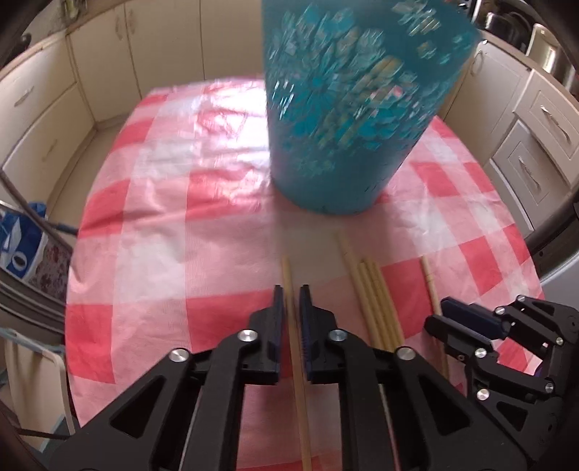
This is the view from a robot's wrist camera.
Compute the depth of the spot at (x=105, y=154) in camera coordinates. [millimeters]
784 mm.
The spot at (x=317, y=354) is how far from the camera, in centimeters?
7.6 cm.
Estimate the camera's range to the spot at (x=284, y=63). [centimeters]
8.3 cm.
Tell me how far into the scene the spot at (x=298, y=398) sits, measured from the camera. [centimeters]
10.0 cm.
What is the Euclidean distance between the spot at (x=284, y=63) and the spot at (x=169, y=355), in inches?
5.3 in.
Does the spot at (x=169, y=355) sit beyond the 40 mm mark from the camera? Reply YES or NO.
YES.
